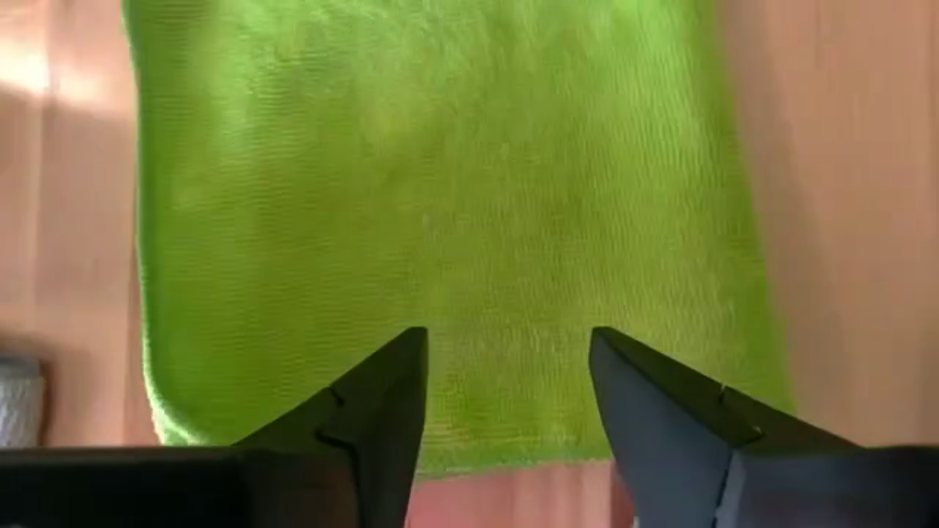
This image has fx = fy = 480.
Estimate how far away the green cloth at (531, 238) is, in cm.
16.0
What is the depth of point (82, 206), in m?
0.178
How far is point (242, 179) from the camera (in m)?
0.166
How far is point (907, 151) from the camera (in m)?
0.134
